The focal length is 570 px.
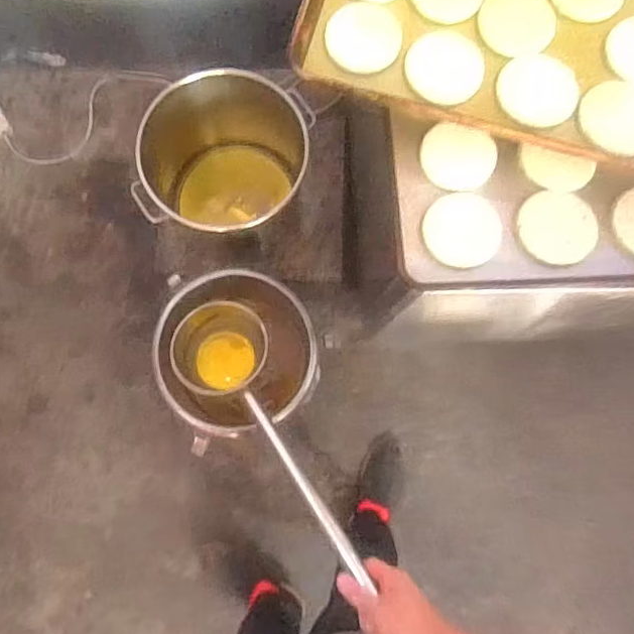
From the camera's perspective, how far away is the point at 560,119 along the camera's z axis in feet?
2.31

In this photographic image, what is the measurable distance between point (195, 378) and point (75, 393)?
0.64 m

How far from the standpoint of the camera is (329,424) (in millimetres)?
1486

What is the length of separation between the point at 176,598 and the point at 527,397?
0.98m

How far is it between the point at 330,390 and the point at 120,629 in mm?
751

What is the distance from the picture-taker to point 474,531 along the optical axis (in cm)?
144.7

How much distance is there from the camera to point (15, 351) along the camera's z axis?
145.1 centimetres

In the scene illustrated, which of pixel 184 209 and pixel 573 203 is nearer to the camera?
pixel 573 203

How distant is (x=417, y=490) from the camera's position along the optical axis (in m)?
1.47

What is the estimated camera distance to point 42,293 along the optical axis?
1.47 metres

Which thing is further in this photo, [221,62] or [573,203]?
[221,62]

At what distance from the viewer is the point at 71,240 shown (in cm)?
149.8

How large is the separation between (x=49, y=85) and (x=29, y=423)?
0.95 m

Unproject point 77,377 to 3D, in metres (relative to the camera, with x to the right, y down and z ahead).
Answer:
(-0.625, 0.151, 1.443)

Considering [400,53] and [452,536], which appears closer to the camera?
[400,53]

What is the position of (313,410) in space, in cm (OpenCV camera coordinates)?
(-1.4, 23.2, 147.5)

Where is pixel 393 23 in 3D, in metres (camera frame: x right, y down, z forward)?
(0.095, -0.374, 0.707)

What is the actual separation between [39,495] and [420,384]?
3.248 ft

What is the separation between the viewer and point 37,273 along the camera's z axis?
58.22 inches

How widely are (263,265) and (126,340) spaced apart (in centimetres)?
40.2

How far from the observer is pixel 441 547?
1453mm
